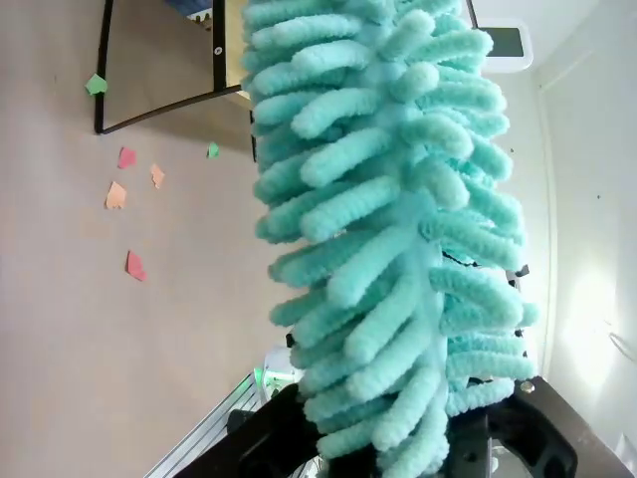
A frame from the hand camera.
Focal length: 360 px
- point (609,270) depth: 1958 mm
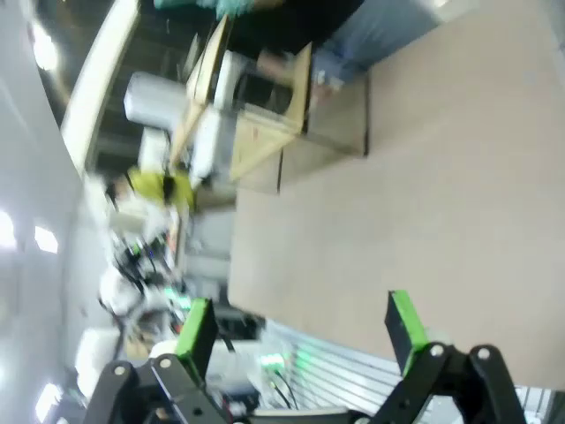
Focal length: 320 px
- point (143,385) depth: 87 mm
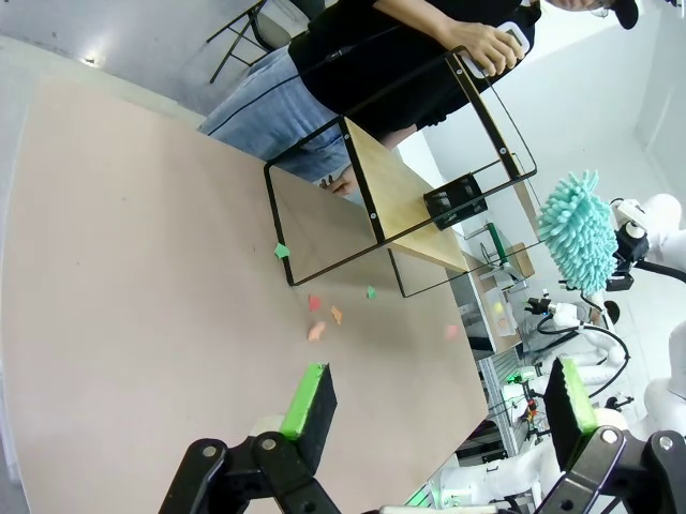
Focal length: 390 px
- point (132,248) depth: 355 mm
